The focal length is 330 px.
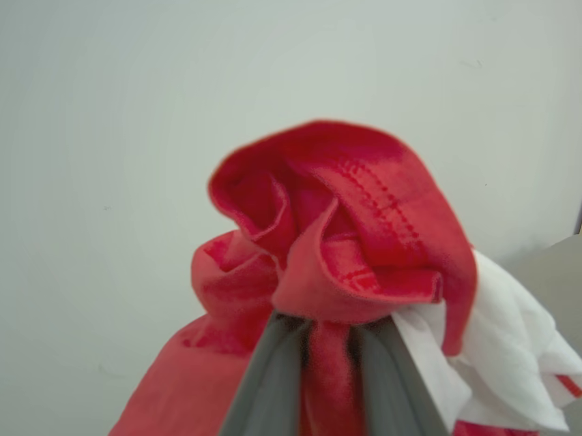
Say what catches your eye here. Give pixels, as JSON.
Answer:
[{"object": "clothing", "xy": [342, 219]}]

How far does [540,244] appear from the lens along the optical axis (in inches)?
43.58

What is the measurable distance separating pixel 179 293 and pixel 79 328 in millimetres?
139

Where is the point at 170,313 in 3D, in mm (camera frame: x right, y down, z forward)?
(-190, 153, 539)

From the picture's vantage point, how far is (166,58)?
474 millimetres

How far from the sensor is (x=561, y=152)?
3.564ft

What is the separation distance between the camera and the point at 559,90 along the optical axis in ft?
3.305

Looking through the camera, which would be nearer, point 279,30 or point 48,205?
point 48,205

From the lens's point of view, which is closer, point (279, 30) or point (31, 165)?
point (31, 165)

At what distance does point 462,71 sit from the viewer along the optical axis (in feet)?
2.509

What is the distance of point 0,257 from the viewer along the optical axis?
0.422 m

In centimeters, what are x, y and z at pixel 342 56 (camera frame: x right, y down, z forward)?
(9.3, -28.8, 60.5)

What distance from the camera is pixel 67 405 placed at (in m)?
0.487

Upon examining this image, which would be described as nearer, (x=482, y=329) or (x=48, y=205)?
(x=482, y=329)

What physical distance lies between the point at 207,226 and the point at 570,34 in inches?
48.25

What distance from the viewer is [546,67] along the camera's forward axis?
937 mm

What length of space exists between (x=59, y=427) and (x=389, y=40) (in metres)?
0.856

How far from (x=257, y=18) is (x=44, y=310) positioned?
1.673ft
